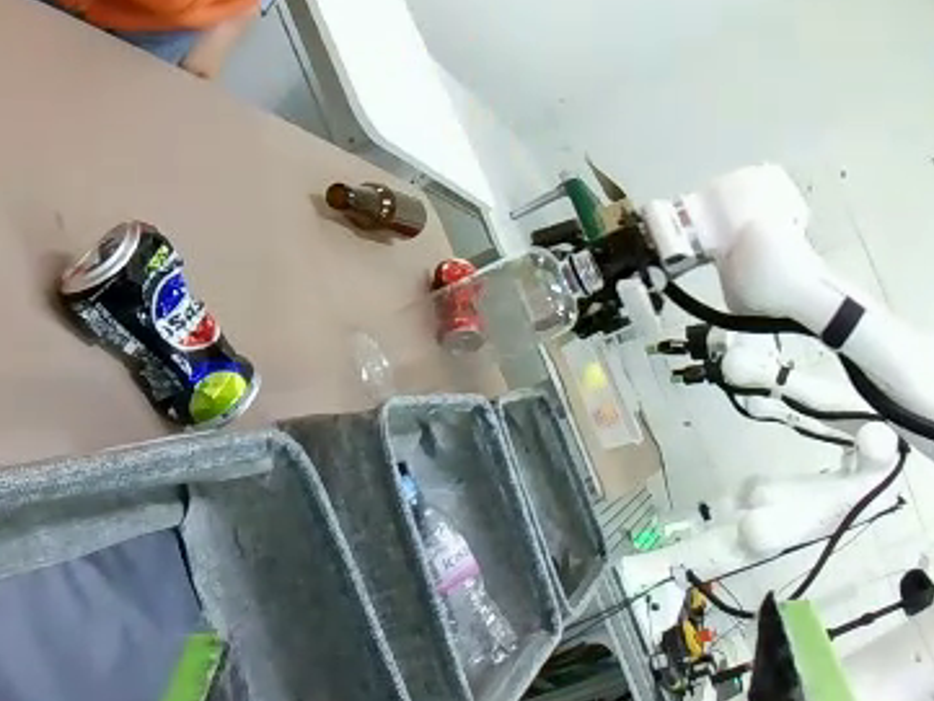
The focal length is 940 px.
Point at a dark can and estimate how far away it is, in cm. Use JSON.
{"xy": [128, 296], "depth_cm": 51.0}
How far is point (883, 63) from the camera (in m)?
3.202
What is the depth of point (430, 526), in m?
0.760
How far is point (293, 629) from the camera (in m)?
0.526
